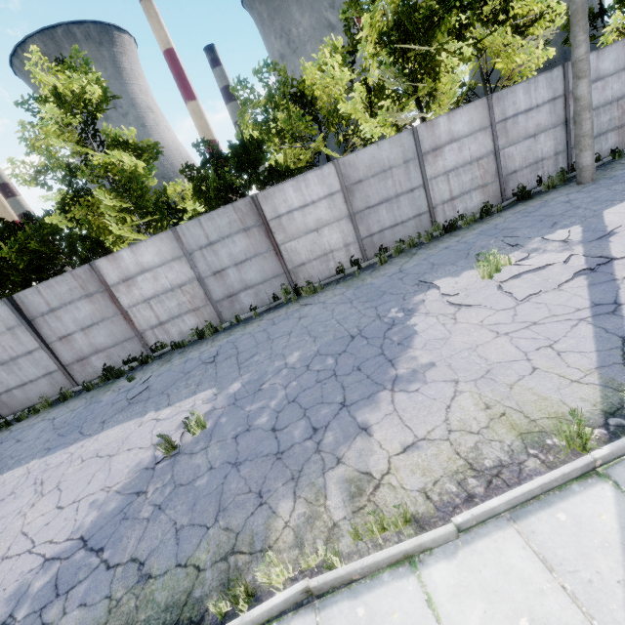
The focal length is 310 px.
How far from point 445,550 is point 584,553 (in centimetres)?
108

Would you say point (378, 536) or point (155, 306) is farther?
point (155, 306)

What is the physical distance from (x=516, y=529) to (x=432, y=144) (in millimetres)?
11438

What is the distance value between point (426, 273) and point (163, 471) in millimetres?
7543

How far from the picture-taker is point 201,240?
34.7ft

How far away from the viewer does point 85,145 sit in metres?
11.4

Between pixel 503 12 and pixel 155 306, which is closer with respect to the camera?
pixel 155 306

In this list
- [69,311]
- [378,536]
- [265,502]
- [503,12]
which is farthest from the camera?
[503,12]

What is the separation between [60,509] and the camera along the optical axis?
5617mm

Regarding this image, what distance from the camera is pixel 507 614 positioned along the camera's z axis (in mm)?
2426

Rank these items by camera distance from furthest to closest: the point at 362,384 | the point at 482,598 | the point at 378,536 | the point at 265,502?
1. the point at 362,384
2. the point at 265,502
3. the point at 378,536
4. the point at 482,598

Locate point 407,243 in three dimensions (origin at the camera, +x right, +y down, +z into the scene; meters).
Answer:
(3.47, -2.51, 11.38)

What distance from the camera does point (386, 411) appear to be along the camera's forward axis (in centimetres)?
477

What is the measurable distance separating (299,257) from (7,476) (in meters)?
9.78

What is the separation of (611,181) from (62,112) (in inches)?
704

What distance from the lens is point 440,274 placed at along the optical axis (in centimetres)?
822

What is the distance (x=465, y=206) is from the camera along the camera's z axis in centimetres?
1180

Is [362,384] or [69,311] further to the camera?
[69,311]

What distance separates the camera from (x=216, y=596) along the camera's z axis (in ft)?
10.9

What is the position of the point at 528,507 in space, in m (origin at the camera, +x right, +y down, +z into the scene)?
(2.07, 1.87, 3.00)

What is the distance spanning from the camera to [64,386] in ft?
37.3

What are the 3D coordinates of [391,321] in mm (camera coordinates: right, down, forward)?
(1801, 213, 7160)

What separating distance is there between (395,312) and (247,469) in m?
4.70
